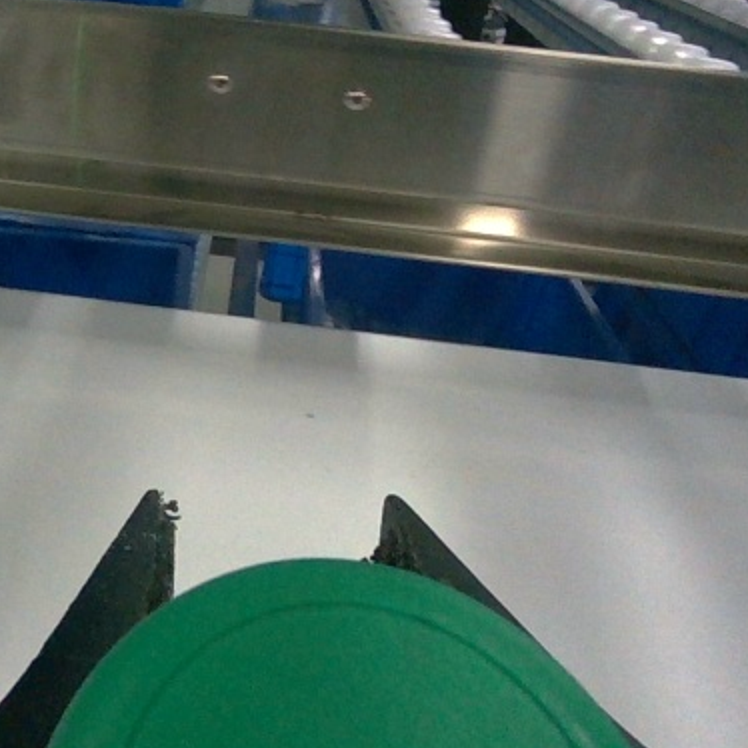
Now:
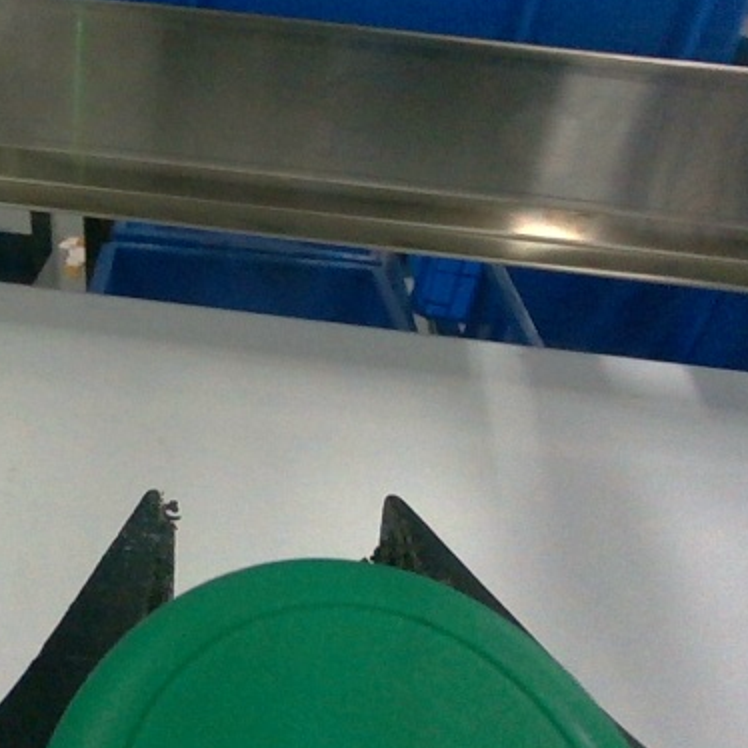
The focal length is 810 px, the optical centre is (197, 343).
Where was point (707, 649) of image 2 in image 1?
[74, 591]
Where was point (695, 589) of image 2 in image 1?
[102, 534]
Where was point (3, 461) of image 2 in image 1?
out of view
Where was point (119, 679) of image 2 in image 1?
on the gripper
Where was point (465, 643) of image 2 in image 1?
on the gripper
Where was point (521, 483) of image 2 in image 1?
out of view
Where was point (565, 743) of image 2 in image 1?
on the gripper
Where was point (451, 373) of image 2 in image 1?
out of view
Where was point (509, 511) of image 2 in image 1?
out of view
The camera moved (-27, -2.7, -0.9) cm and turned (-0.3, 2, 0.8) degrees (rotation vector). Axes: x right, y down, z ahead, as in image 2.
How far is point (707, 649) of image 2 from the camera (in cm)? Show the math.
Same point in image 1: (74, 591)
Lens distortion: small
Corrected for the turn = (74, 591) rotated by (0.3, -2, -0.8) degrees = (49, 590)
Disparity in x = 49 - 707 = -658 px
Pixels from centre = 49 - 197 = -148 px
Depth = (focal length × move right - pixels from centre × move ahead) / disparity = (810 × (-27) - (-148) × (-0.9)) / (-658) = (-21870 - 133.2) / (-658) = -22003.2 / (-658) = 33.4 cm
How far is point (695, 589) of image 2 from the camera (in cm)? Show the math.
Same point in image 1: (102, 534)
Lens distortion: small
Corrected for the turn = (102, 534) rotated by (0.3, -2, -0.8) degrees = (76, 532)
Disparity in x = 76 - 695 = -619 px
Pixels from centre = 76 - 197 = -121 px
Depth = (focal length × move right - pixels from centre × move ahead) / disparity = (810 × (-27) - (-121) × (-0.9)) / (-619) = (-21870 - 108.9) / (-619) = -21978.9 / (-619) = 35.5 cm
